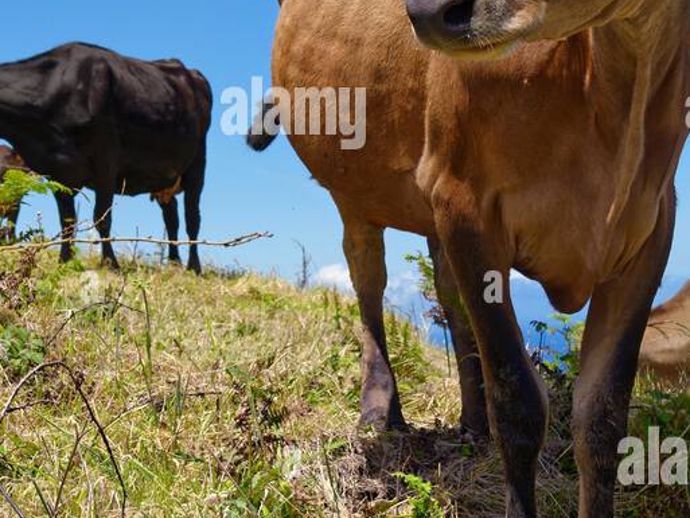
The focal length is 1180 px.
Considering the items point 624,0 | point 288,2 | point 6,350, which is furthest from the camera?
point 288,2

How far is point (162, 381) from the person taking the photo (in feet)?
18.8

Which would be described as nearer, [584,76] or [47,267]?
[584,76]

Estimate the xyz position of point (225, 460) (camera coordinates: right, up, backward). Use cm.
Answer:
(-49, -81, -481)

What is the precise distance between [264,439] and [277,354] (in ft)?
5.43

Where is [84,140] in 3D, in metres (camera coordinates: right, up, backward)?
(-3.66, 1.66, -16.29)

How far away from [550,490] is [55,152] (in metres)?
12.4

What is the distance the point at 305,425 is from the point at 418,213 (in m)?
1.19

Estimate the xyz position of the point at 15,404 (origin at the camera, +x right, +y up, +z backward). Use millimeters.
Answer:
(-1347, -591, -4808)

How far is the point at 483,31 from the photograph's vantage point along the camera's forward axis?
3.23 metres

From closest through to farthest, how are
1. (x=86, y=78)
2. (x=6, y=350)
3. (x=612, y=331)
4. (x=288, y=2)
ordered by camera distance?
(x=612, y=331) → (x=6, y=350) → (x=288, y=2) → (x=86, y=78)

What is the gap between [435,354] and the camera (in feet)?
28.0

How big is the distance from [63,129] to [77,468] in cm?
1240

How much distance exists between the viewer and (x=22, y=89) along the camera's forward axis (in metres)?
16.2

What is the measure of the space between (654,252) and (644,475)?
0.86m

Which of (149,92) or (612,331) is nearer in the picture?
(612,331)

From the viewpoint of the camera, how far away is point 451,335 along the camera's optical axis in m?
5.59

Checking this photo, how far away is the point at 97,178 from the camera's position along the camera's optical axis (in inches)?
648

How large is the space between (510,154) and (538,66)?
32cm

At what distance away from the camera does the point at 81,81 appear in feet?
53.4

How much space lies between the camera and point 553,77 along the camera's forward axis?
4.05 m

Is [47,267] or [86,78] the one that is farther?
[86,78]

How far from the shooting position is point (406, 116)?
16.4 ft
